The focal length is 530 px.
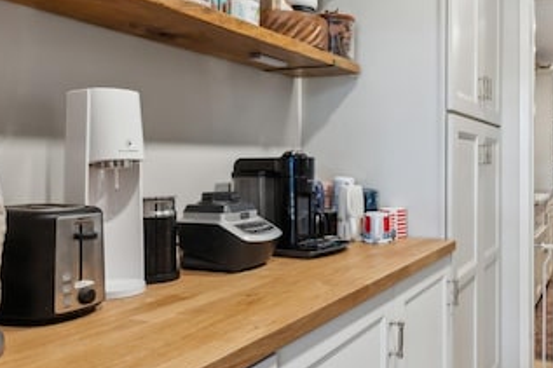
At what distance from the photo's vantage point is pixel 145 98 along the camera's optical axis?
1.57m

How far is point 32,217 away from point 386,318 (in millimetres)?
849

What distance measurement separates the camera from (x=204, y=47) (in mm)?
1664

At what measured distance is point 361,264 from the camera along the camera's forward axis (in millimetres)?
1486

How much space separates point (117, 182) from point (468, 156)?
1416mm

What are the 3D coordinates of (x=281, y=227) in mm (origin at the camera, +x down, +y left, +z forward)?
(132, -25, 1679)

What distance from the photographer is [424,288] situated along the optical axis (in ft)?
5.35

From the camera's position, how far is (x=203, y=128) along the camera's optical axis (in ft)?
5.77

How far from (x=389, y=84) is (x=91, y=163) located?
1176 mm

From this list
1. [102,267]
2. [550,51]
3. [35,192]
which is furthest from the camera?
[550,51]

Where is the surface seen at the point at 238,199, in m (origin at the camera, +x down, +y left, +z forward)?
(0.04, 0.10, 1.53)

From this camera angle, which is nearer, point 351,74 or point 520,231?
point 351,74

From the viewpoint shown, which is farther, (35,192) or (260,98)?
(260,98)

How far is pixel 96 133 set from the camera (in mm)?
1184

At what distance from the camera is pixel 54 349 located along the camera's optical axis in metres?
0.89

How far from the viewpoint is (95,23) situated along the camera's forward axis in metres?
1.42

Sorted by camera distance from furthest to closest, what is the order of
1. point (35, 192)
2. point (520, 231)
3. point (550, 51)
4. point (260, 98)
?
point (550, 51) → point (520, 231) → point (260, 98) → point (35, 192)

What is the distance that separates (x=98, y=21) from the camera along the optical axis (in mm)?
1398

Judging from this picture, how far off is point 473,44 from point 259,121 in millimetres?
981

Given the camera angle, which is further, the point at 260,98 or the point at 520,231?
the point at 520,231

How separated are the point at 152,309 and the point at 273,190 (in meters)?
0.69

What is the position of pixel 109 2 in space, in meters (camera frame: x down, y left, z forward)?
(-0.40, 0.36, 1.23)

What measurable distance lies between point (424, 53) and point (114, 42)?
1.05m
